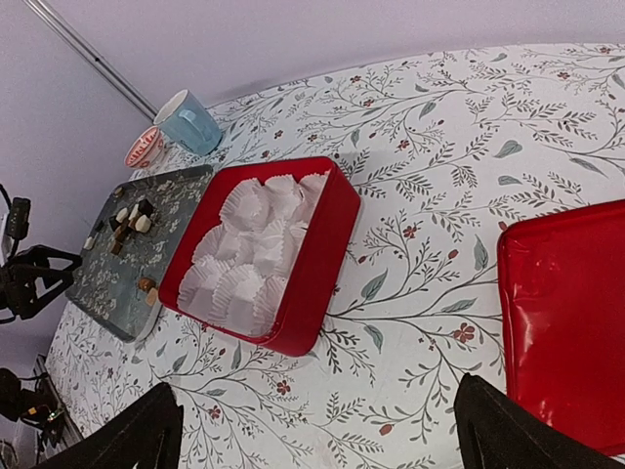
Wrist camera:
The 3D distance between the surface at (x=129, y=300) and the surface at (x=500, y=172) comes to 20.9 inches.
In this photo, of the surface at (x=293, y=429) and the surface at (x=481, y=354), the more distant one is the surface at (x=293, y=429).
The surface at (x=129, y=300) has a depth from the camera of 18.4 inches.
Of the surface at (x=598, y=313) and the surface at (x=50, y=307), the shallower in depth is the surface at (x=598, y=313).
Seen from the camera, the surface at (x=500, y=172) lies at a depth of 10.8 inches.
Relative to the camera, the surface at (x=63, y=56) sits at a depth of 23.8 inches.
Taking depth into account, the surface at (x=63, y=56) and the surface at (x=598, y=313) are 42.6 inches apart.
